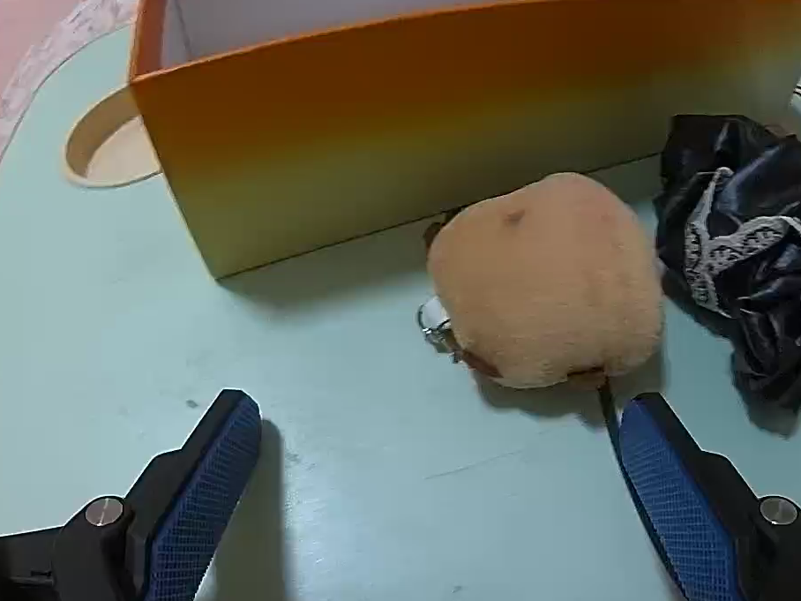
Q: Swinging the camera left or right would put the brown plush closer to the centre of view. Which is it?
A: Right.
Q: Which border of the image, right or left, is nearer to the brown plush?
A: Right.
